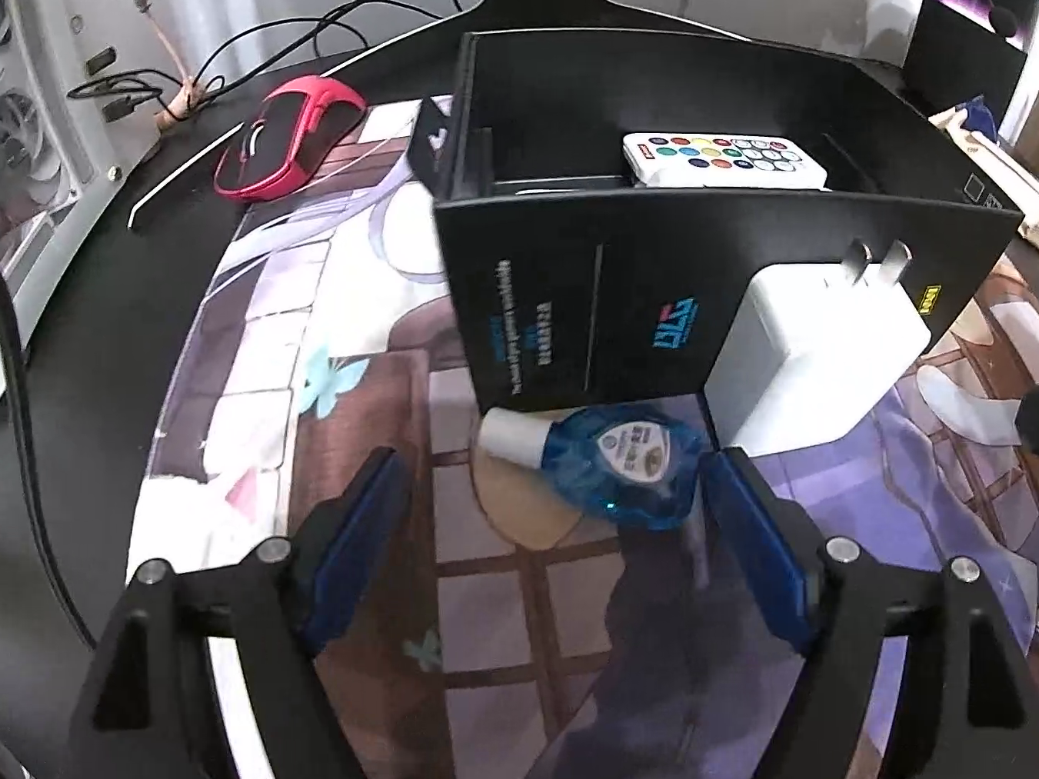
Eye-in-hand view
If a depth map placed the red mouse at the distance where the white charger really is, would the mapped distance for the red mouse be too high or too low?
too low
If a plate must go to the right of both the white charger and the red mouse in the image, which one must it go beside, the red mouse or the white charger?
the white charger
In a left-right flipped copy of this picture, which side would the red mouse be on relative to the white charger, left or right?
right
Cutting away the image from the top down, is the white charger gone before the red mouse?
no
